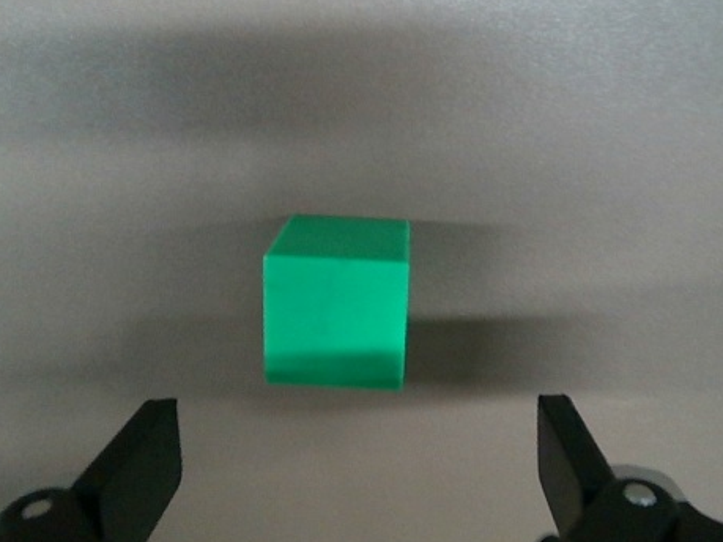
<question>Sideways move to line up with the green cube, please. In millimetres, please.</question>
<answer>4 millimetres left.</answer>
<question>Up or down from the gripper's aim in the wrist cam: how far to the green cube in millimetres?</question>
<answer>32 millimetres up.</answer>
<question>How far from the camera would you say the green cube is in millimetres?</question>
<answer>~150 millimetres.</answer>
